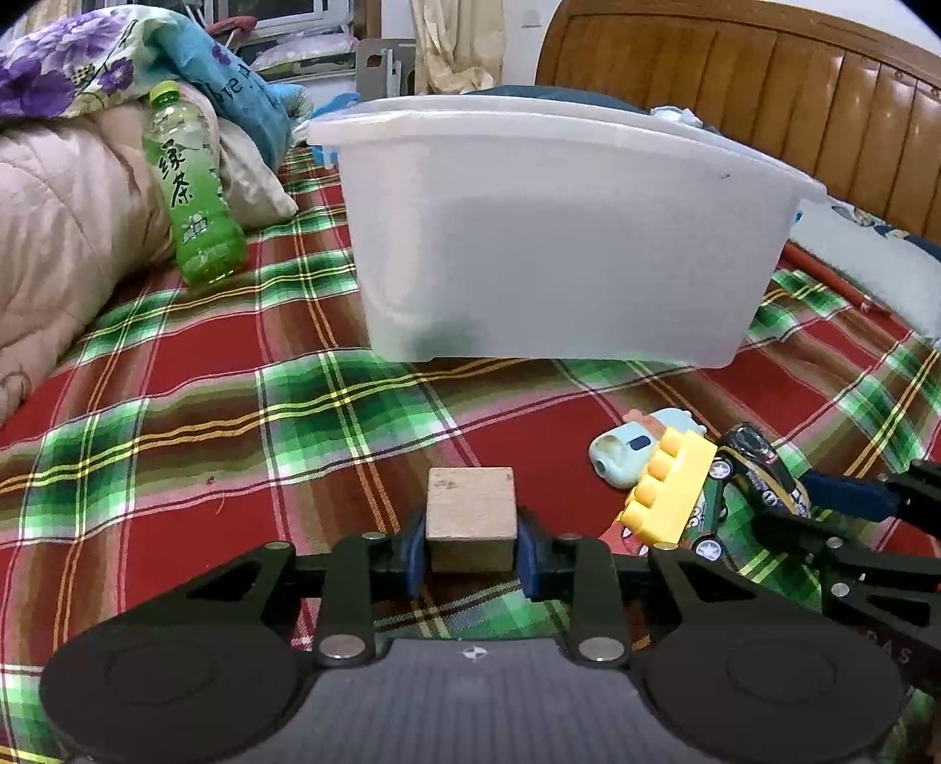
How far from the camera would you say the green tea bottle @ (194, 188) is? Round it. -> approx. 27 centimetres
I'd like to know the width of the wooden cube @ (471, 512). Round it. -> approx. 3 centimetres
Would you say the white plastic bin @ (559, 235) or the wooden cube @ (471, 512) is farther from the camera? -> the white plastic bin
